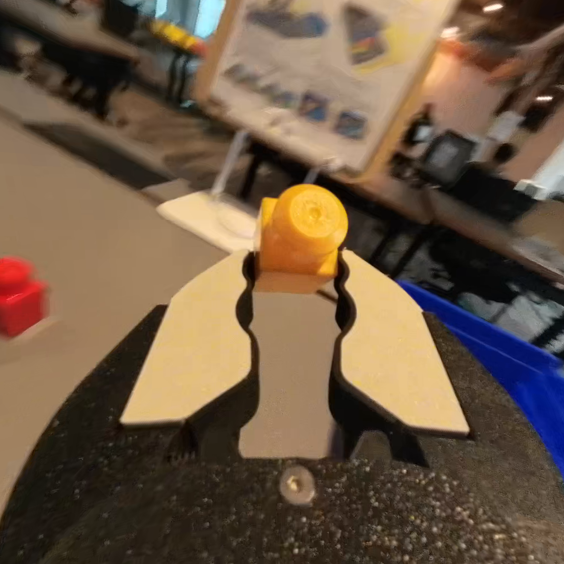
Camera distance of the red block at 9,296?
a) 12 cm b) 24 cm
b
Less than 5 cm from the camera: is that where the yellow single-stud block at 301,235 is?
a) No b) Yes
a
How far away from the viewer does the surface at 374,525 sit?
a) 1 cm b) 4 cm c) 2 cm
b
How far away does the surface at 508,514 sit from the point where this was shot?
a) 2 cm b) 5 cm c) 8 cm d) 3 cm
b
